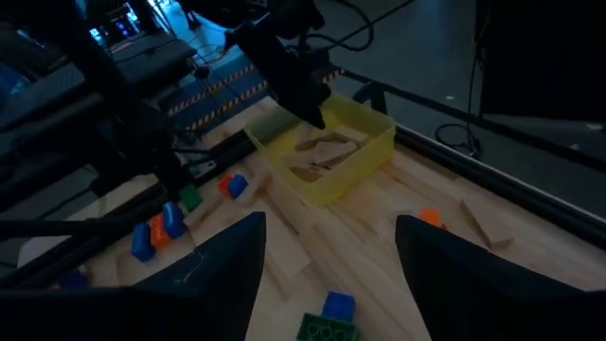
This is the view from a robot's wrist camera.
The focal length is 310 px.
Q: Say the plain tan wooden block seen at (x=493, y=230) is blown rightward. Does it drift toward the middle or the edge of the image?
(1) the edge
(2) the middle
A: (1)
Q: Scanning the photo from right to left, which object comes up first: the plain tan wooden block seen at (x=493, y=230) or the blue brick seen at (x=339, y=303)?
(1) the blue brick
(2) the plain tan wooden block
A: (2)
